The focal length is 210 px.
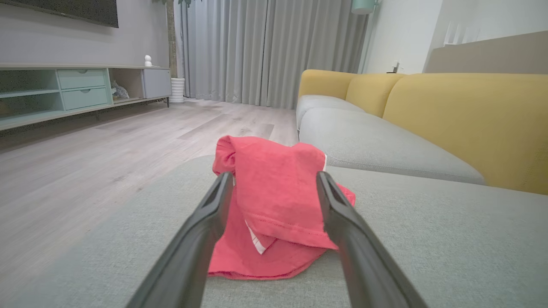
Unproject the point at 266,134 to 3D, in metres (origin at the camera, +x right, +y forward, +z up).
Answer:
(-0.075, 2.054, 0.294)

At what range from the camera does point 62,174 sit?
1.036 metres

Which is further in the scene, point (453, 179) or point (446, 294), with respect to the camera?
point (453, 179)

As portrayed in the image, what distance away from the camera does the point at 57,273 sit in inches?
8.37

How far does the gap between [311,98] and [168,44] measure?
2261 mm

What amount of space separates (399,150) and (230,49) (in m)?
3.474

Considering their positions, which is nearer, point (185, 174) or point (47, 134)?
point (185, 174)

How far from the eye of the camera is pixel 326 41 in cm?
328.6

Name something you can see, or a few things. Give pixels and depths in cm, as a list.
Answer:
- yellow backrest (471, 119): 80.0 cm

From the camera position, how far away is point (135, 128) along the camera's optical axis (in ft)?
5.974

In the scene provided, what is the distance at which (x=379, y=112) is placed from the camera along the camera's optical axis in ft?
5.446

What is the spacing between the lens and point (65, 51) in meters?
1.682

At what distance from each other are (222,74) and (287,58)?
1.139 meters

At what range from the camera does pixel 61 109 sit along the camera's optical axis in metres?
1.461

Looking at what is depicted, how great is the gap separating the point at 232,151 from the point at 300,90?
2.877 metres

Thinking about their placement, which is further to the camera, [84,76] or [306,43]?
[306,43]

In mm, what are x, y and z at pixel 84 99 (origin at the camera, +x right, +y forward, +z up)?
(-1513, 1600, 519)

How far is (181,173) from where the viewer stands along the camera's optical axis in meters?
0.426
